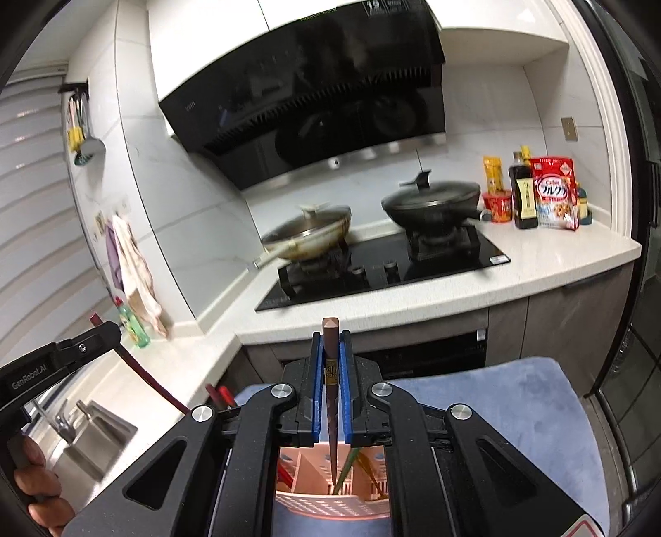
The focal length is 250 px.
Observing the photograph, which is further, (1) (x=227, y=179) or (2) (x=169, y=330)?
(1) (x=227, y=179)

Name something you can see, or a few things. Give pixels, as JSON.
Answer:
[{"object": "brown chopstick", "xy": [331, 392]}]

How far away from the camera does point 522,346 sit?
1.856 feet

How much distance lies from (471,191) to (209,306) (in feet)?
2.925

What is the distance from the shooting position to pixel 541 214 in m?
0.647

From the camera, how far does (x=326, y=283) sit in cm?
79.1

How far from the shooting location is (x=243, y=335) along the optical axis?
683 millimetres

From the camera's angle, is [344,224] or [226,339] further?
[344,224]

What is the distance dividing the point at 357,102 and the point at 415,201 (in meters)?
0.415

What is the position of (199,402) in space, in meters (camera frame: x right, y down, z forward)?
(-0.310, 0.290, 0.490)

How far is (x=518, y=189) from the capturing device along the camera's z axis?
2.123 ft

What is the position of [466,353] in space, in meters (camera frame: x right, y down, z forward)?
(0.363, 0.206, 0.607)

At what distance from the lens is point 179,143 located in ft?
2.369

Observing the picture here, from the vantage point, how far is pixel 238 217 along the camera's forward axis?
1.054 meters

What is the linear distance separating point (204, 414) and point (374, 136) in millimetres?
977

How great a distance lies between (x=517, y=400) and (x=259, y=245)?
115.1 centimetres

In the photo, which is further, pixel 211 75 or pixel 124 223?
pixel 124 223

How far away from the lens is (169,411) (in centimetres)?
43.7
